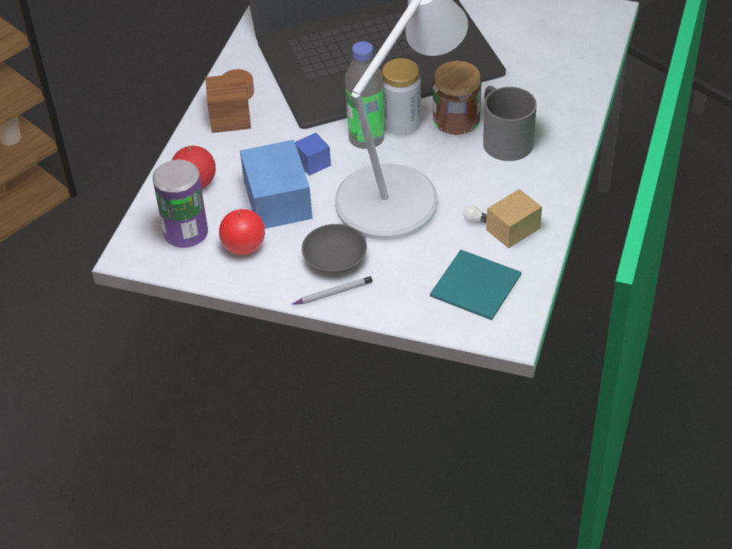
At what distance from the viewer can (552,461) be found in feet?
9.23

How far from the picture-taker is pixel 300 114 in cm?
221.6

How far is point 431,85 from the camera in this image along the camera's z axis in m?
2.25

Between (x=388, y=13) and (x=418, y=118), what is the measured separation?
292 millimetres

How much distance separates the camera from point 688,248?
3197mm

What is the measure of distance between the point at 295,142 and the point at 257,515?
92.5cm

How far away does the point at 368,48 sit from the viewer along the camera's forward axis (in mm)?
2062

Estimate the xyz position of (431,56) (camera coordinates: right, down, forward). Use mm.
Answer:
(107, -359, 2303)

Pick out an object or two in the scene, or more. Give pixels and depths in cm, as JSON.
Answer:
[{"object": "box", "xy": [277, 184], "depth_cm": 203.1}, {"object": "bowl", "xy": [334, 248], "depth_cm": 202.8}]

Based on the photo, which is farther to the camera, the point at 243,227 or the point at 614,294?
the point at 243,227

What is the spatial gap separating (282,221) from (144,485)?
3.141 feet

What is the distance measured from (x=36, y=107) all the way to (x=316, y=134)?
1.68m

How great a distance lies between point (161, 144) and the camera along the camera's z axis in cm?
349.8

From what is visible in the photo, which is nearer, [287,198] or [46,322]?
[287,198]

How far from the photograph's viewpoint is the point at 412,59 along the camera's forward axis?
2.30m

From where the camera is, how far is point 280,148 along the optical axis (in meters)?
2.08

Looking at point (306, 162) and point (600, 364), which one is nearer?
point (306, 162)

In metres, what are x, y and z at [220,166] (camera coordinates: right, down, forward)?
(-0.224, -0.167, 2.159)
